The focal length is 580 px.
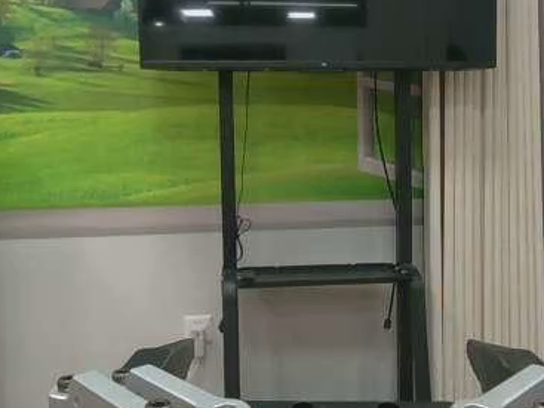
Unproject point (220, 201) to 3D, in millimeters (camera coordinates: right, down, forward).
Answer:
(-155, -7, 1775)

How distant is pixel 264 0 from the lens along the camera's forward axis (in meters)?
1.516

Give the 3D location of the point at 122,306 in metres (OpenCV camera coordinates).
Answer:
(-0.450, 0.311, 1.768)

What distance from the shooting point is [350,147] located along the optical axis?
70.86 inches

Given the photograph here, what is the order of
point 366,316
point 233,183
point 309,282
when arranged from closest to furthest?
point 309,282
point 233,183
point 366,316

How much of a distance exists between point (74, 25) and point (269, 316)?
1038 millimetres

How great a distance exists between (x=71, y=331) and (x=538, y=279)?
1424 millimetres

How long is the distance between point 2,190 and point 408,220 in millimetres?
1186

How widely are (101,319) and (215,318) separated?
1.120 feet

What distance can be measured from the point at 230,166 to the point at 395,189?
0.488m

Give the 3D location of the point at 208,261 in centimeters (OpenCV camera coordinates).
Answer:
(-19.2, 17.9, 178.3)

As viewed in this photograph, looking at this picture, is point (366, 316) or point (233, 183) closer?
point (233, 183)

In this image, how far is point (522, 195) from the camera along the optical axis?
1.700m

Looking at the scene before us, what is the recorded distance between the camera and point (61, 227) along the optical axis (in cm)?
173.9

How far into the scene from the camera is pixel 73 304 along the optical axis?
5.761 feet

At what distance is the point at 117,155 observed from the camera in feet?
5.713

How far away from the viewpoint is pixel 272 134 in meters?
1.777

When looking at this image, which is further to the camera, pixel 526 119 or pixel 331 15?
pixel 526 119

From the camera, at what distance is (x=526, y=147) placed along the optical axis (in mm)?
1693

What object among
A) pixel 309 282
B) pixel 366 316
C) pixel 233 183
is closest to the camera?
pixel 309 282

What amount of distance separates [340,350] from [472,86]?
910mm

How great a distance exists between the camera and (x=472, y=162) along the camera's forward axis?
1.687 meters

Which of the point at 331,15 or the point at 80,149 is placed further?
the point at 80,149
